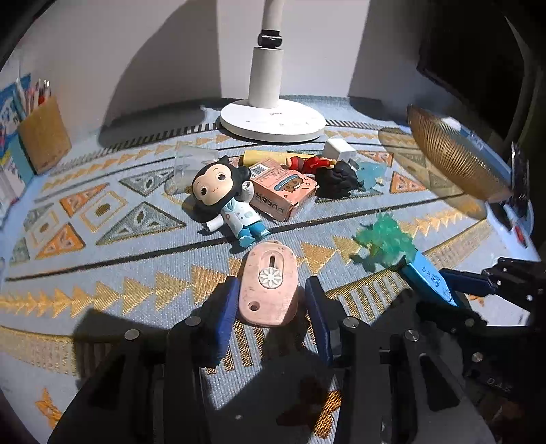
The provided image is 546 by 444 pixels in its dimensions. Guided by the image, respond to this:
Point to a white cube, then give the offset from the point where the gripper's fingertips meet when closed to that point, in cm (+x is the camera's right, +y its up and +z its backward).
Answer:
(338, 149), offset (7.3, 11.9, -7.4)

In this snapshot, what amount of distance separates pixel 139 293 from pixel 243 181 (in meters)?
0.11

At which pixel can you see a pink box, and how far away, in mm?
(283, 191), 159 mm

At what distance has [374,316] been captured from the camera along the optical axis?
12.0cm

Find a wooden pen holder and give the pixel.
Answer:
(44, 137)

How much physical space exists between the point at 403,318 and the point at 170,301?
160 millimetres

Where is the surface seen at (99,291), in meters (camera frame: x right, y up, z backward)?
(-0.125, -0.046, -0.110)

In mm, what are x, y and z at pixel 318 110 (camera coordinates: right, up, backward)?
(94, 227, -353)

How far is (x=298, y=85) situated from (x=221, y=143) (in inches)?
9.13

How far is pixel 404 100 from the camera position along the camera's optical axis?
0.40 metres

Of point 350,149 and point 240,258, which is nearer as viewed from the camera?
point 240,258

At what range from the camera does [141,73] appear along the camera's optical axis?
0.765ft

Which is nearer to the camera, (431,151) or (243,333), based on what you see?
(243,333)

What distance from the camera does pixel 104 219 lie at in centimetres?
15.1

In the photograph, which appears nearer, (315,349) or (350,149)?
(315,349)

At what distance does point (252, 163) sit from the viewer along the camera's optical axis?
20.3 cm

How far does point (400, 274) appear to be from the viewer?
5.61 inches

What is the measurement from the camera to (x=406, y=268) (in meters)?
0.14

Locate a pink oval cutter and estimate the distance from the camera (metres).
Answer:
[268,283], 0.120 metres

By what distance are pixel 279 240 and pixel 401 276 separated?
0.10 m

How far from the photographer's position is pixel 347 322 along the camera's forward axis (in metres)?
0.07
